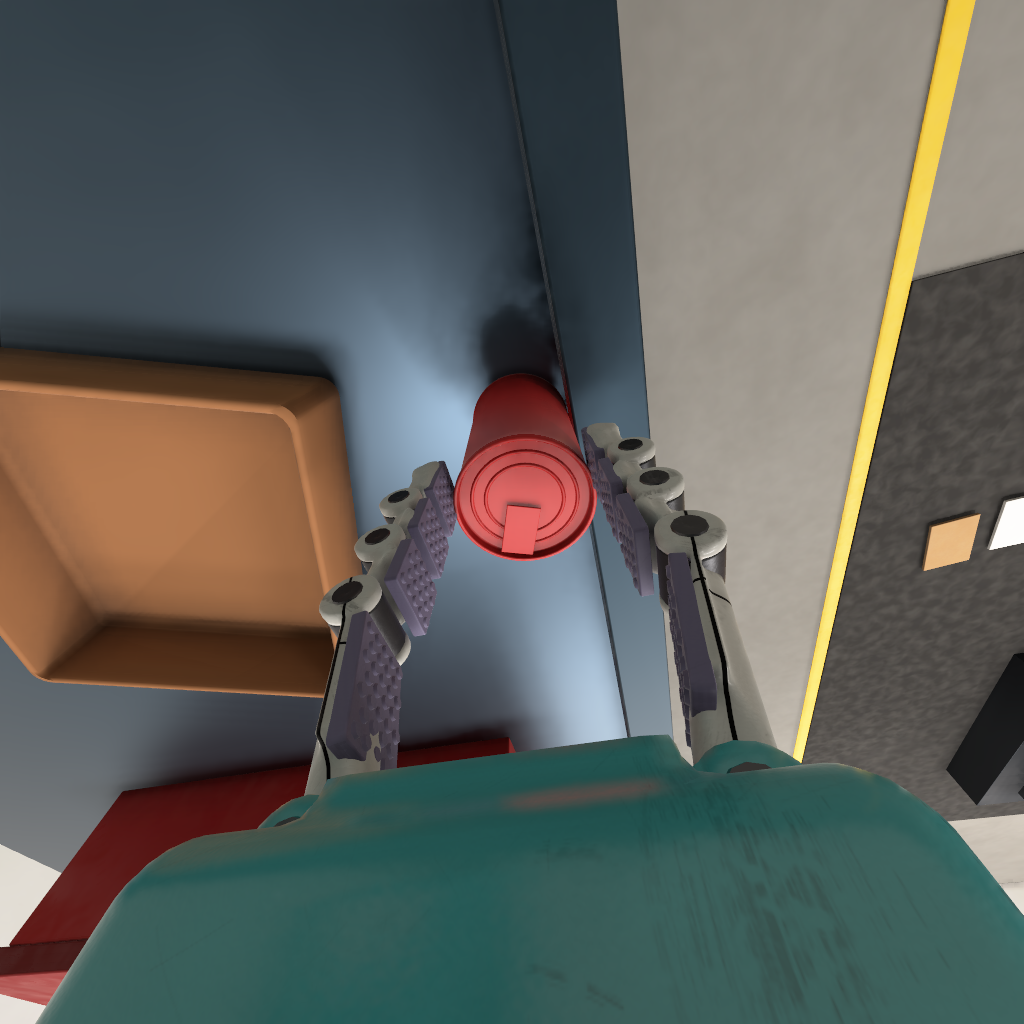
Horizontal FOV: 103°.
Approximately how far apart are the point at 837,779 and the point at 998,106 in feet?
4.965

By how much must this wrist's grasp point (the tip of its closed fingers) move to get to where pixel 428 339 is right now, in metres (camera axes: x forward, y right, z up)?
(0.073, -0.048, 0.087)

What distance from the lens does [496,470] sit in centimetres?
15.8

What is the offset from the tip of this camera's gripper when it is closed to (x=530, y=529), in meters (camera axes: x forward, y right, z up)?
(0.021, 0.005, -0.016)

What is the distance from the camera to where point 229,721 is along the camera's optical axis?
16.20 inches

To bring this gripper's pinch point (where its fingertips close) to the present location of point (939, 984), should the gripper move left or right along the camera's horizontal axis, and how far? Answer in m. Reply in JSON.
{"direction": "right", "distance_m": 0.024}

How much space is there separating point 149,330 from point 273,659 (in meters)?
0.235

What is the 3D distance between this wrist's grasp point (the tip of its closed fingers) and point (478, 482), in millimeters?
20

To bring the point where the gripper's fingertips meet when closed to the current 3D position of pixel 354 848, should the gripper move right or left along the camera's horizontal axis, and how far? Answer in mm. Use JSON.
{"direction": "left", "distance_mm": 18}

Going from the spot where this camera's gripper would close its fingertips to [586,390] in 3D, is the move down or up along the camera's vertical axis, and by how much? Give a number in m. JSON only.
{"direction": "up", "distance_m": 0.054}

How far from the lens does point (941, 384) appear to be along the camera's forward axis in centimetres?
110.7

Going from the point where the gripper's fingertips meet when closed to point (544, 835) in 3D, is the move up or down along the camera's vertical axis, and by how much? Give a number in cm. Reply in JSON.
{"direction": "down", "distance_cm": 3.7}

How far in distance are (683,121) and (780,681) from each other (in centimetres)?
201.0

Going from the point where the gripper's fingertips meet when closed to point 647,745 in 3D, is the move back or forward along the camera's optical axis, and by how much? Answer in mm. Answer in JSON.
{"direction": "back", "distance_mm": 104}

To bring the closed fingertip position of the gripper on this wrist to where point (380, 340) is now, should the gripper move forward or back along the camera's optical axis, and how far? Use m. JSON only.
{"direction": "forward", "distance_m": 0.074}

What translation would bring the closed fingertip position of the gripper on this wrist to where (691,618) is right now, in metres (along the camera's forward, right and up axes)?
(-0.079, 0.029, -0.027)

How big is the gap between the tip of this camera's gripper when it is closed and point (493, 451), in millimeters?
18

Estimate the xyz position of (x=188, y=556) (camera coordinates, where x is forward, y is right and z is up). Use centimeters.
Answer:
(29.5, -23.6, -3.3)

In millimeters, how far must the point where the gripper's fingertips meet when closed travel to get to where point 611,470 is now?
40

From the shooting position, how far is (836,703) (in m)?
1.856
